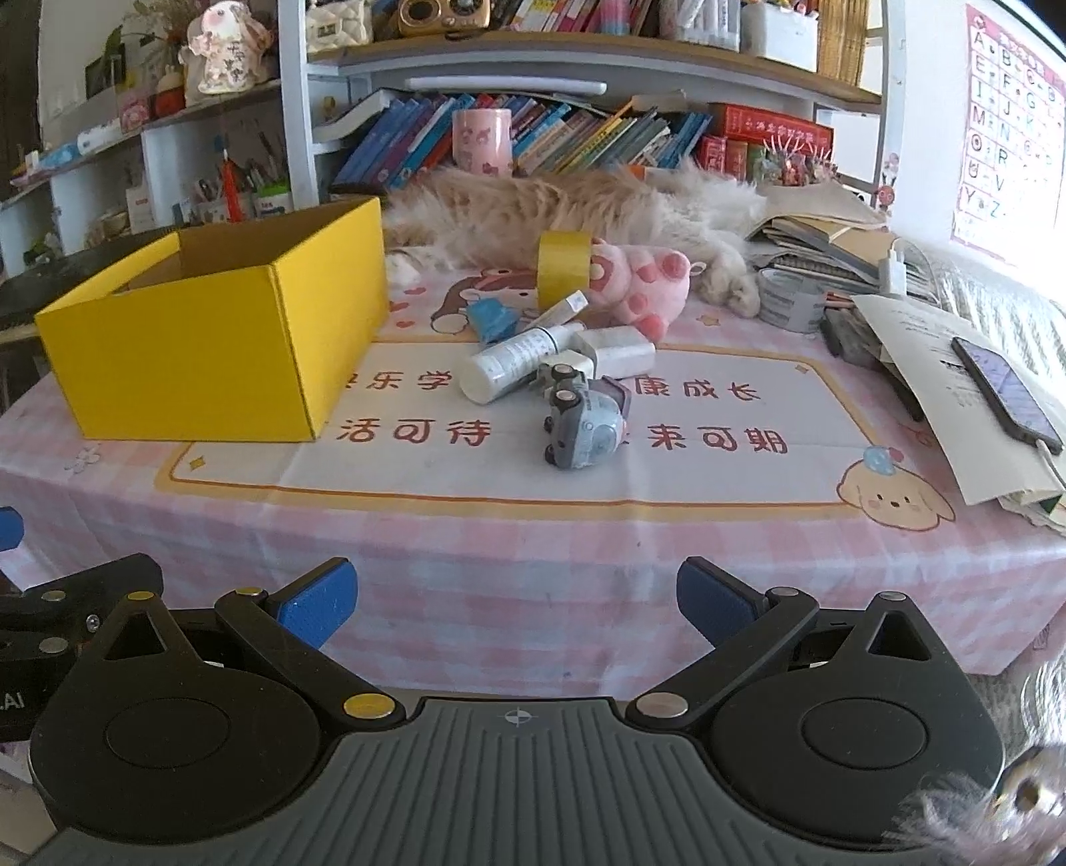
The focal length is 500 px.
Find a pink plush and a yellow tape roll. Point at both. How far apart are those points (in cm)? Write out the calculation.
Pink plush: pixel (641, 284), depth ≈ 38.7 cm
Yellow tape roll: pixel (564, 256), depth ≈ 38.3 cm
Gap in the image plane ≈ 6.7 cm
Depth gap = 38.7 − 38.3 = 0.4 cm
Total distance = √(gap in the image plane² + depth gap²) = √(6.7² + 0.4²) = 6.7 cm
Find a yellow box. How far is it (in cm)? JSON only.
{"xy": [227, 332], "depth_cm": 24.5}
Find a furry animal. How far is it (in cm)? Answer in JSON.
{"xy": [450, 220], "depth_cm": 53.9}
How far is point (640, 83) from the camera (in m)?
0.670
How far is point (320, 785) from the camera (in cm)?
3.8
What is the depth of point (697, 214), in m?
0.512
